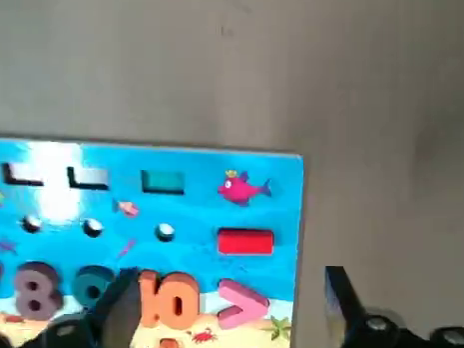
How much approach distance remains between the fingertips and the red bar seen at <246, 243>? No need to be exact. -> Approximately 7 cm.
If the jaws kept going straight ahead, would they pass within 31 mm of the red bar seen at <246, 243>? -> Yes
